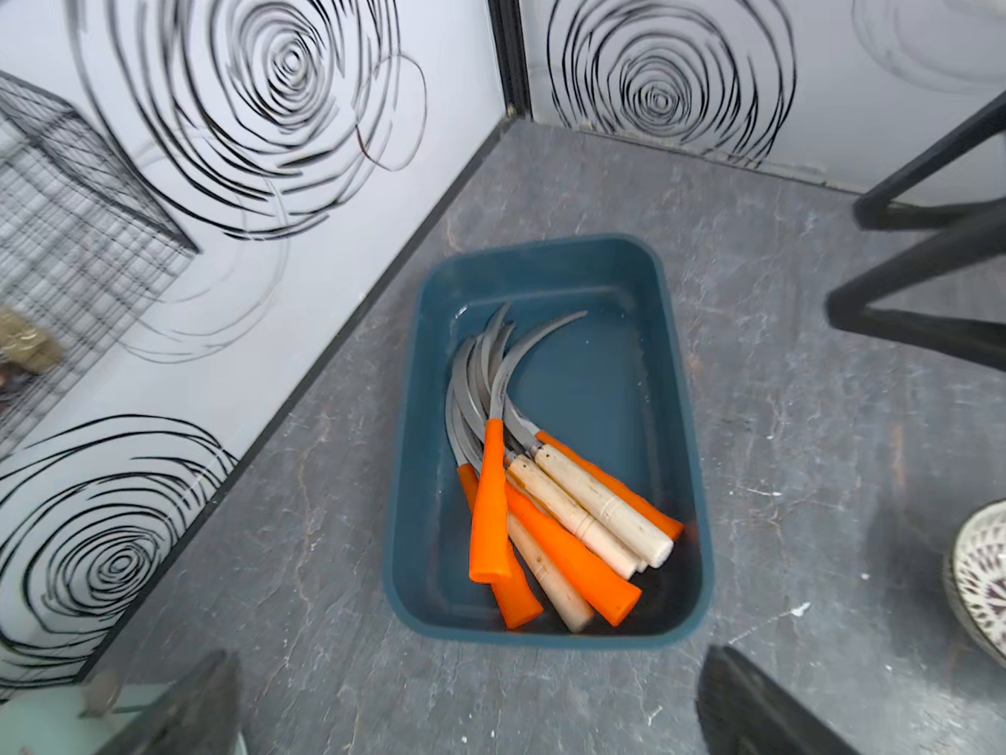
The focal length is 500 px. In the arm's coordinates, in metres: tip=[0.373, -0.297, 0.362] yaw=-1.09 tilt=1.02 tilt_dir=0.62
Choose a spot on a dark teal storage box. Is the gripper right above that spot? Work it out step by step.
Dark teal storage box: at (601, 387)
Spot straight below the gripper: (568, 679)
Error right in the picture ≈ 0.056 m
Error up in the picture ≈ 0.236 m
Picture right, in the arm's axes = (cos(yaw), sin(yaw)) = (cos(-1.09), sin(-1.09)) = (0.462, -0.887)
Picture up, in the arm's axes = (-sin(yaw), cos(yaw)) = (0.887, 0.462)
Move = error right × picture right + error up × picture up = 0.056 × (0.462, -0.887) + 0.236 × (0.887, 0.462) = (0.235, 0.059) m
Goal = tip + move = (0.373, -0.297) + (0.235, 0.059) = (0.608, -0.238) m
Distance to move = √(0.235² + 0.059²) = 0.242 m
Lined up (within 0.02 m)? 0.242 ≥ 0.02, so no
